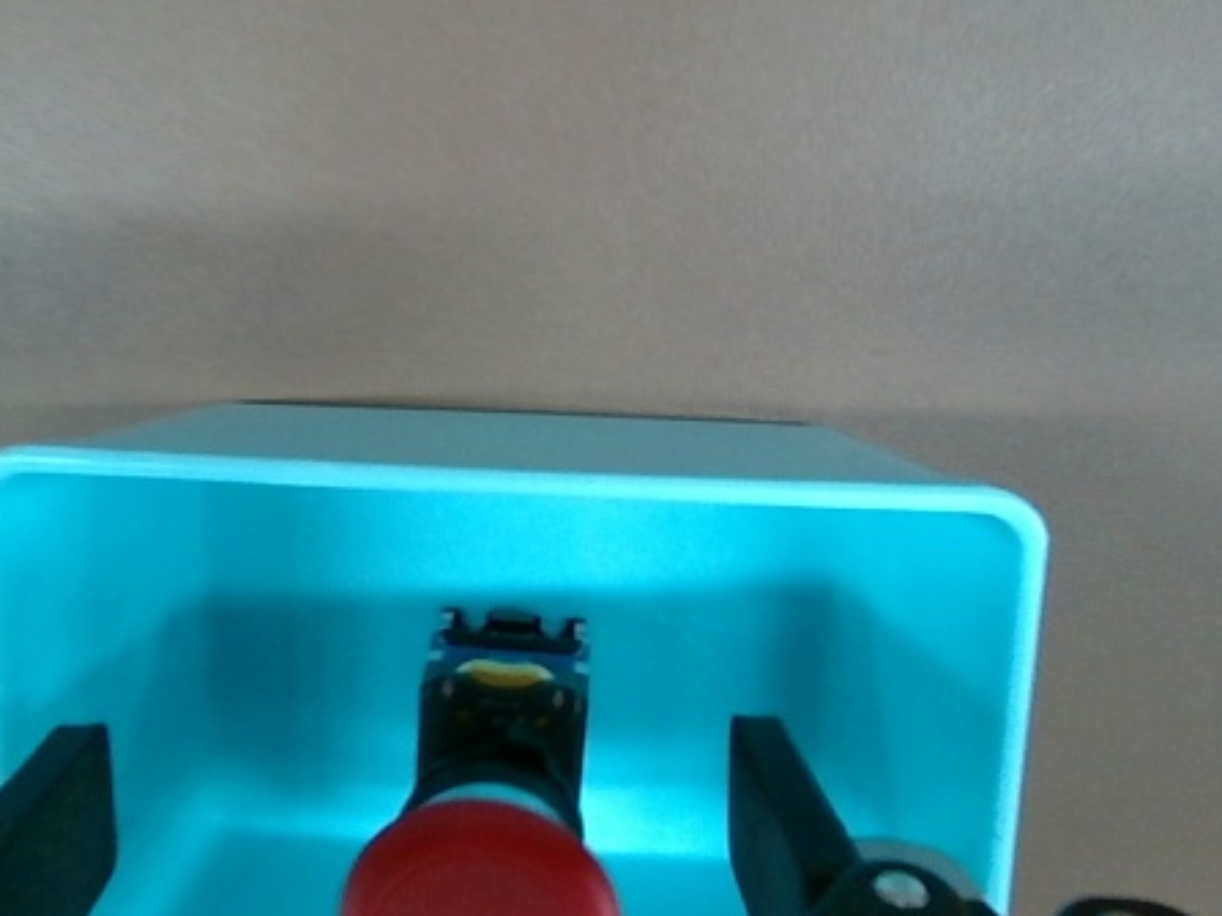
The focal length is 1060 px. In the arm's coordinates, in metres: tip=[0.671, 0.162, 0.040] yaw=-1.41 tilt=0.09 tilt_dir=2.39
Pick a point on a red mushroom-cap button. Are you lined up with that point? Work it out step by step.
Red mushroom-cap button: at (479, 911)
Spot straight below the gripper: (425, 746)
Gap right in the picture ~ 0.011 m
Gap up in the picture ~ -0.006 m
Picture right, in the arm's axes = (cos(yaw), sin(yaw)) = (cos(-1.41), sin(-1.41)) = (0.160, -0.987)
Picture up, in the arm's axes = (-sin(yaw), cos(yaw)) = (0.987, 0.160)
Move = gap right * picture right + gap up * picture up = 0.011 * (0.160, -0.987) + (-0.006) * (0.987, 0.160) = (-0.004, -0.012) m
New position = tip + move = (0.671, 0.162) + (-0.004, -0.012) = (0.667, 0.150) m
Distance to move = sqrt((-0.004)**2 + (-0.012)**2) = 0.013 m
Lined up (within 0.02 m)? 0.013 < 0.02, so yes
